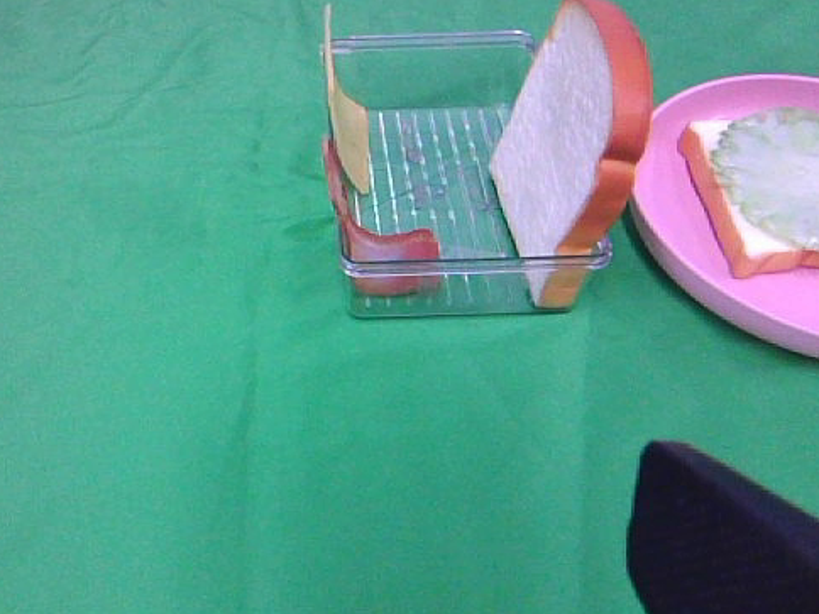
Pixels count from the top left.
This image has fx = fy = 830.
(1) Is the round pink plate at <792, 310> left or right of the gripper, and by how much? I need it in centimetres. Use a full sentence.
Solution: The lateral move that lines the hand up with the round pink plate at <792, 310> is 26.3 cm right.
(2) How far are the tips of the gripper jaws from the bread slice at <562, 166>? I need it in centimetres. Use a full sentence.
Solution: The straight-line distance between the gripper tips and the bread slice at <562, 166> is 33.0 cm.
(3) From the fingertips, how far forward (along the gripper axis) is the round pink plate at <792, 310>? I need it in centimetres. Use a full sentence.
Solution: The axial distance from the jaws to the round pink plate at <792, 310> is 30.2 cm.
